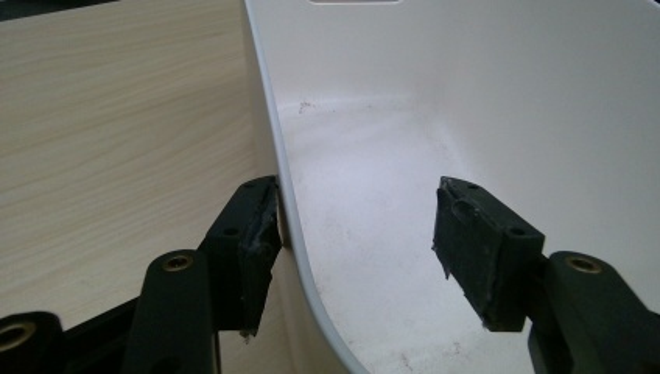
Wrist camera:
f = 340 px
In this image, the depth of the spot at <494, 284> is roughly 3 in.
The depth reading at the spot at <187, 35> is 14 in.
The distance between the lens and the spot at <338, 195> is 10 in.
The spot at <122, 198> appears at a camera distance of 9 in.
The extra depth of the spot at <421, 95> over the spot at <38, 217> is 3 in.
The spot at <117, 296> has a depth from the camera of 8 in.
